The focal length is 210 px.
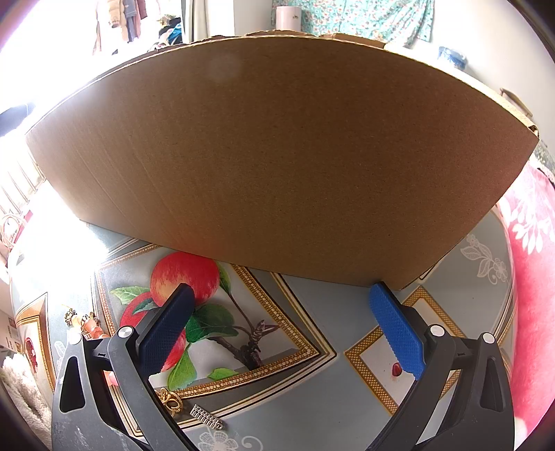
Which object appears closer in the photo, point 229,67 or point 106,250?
point 229,67

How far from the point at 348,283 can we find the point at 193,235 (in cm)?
8.8

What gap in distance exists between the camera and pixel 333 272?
0.343 feet

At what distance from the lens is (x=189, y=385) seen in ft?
0.266

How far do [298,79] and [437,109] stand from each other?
0.029 metres

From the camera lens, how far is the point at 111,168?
0.066m

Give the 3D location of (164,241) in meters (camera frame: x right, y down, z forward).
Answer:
(-0.076, 0.008, 0.120)

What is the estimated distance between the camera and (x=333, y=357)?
9.3 centimetres

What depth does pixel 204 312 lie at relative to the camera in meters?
0.106

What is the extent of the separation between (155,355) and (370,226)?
0.307ft

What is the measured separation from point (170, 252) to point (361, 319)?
125 millimetres

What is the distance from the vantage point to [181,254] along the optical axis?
12.7cm

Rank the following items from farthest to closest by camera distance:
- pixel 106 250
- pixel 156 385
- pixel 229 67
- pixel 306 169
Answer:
pixel 106 250
pixel 156 385
pixel 306 169
pixel 229 67

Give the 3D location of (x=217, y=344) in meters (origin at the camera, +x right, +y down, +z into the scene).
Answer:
(-0.035, 0.061, 0.096)

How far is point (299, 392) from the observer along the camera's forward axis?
0.269 feet

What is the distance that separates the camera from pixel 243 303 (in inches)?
4.35

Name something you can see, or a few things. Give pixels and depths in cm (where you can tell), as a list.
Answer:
- small silver clip (207, 416)
- charm (85, 324)
- tablecloth (311, 312): 10.8 cm

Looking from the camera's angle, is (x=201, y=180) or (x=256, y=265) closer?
(x=201, y=180)
